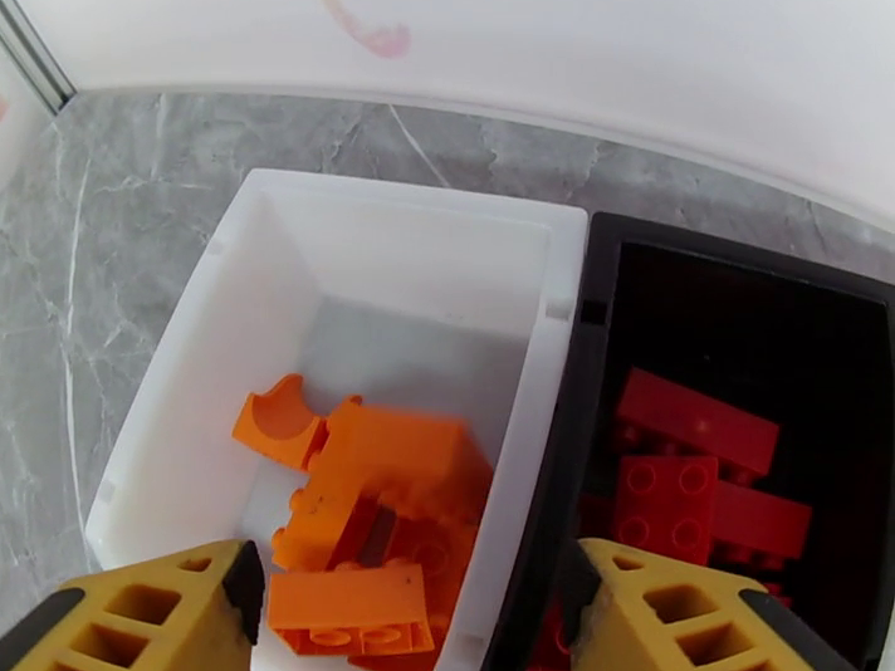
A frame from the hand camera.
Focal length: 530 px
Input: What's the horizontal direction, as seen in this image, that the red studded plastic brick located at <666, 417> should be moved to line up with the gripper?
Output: Left
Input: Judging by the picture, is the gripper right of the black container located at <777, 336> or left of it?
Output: Left
